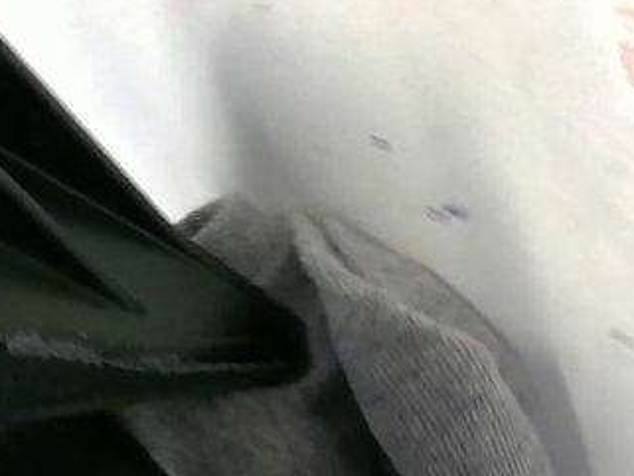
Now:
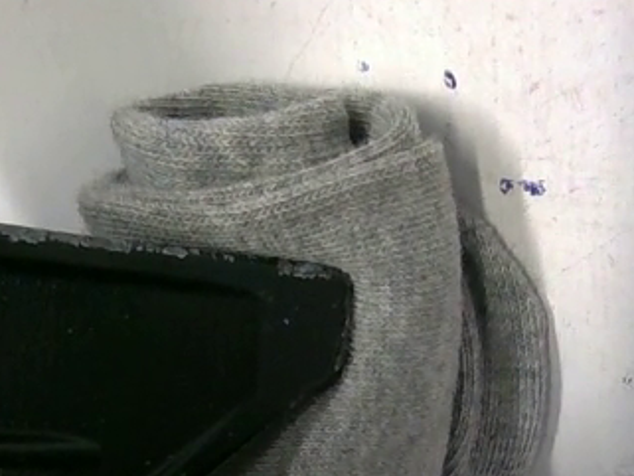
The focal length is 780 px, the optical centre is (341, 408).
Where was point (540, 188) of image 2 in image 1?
[464, 210]
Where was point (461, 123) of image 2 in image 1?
[397, 175]
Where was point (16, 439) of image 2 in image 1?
moved
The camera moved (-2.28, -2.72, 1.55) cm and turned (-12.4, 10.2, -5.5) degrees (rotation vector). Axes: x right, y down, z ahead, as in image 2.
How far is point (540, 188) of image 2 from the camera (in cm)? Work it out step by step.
Match in image 1: (464, 210)
Lens distortion: small
Without the rotation = (464, 210) rotated by (12.4, -10.2, 5.5) degrees = (356, 28)
Disparity in x = 356 - 540 = -184 px
Pixels from centre = 356 - 341 = 15 px
Depth = (focal length · move right - pixels from centre · move ahead) / disparity = (780 · (-2.28) - 15 · 1.55) / (-184) = (-1778.4 - 23.25) / (-184) = -1801.65 / (-184) = 9.8 cm
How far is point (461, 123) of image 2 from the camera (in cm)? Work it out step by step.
Match in image 1: (397, 175)
Lens distortion: small
Without the rotation = (397, 175) rotated by (12.4, -10.2, 5.5) degrees = (289, -25)
Disparity in x = 289 - 461 = -172 px
Pixels from centre = 289 - 341 = -52 px
Depth = (focal length · move right - pixels from centre · move ahead) / disparity = (780 · (-2.28) - (-52) · 1.55) / (-172) = (-1778.4 - (-80.6)) / (-172) = -1697.8 / (-172) = 9.9 cm
